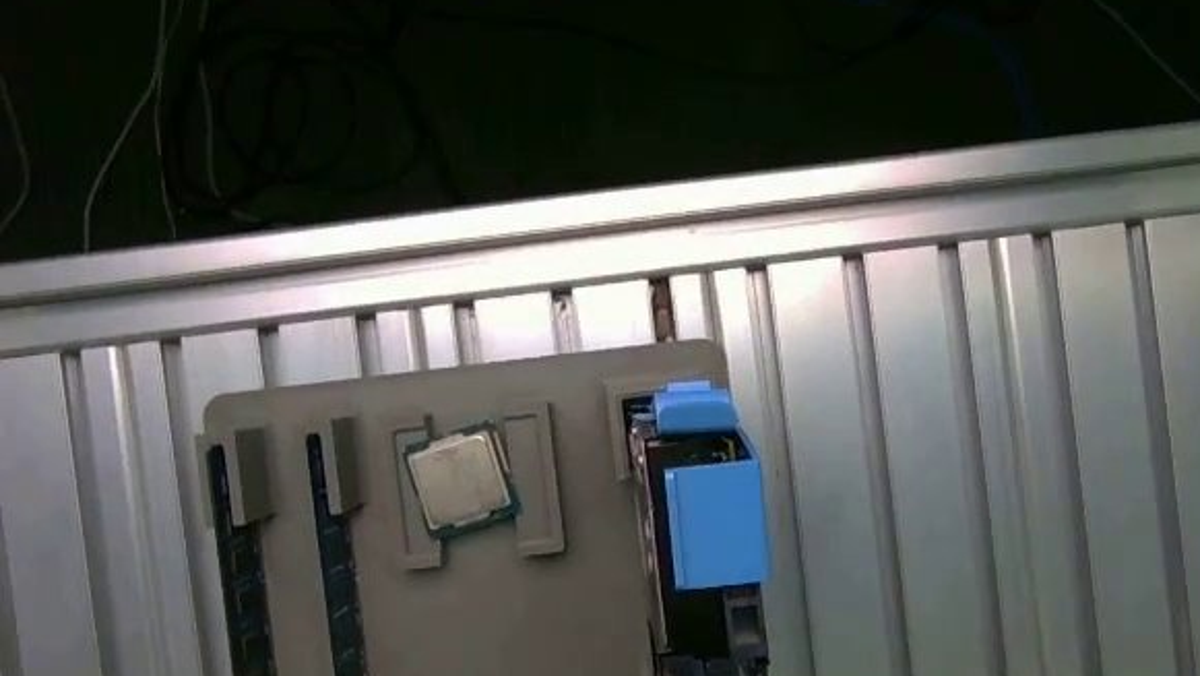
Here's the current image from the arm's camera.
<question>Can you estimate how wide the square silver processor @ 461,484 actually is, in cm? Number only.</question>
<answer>3.5</answer>
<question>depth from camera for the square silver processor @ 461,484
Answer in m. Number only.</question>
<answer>0.310</answer>
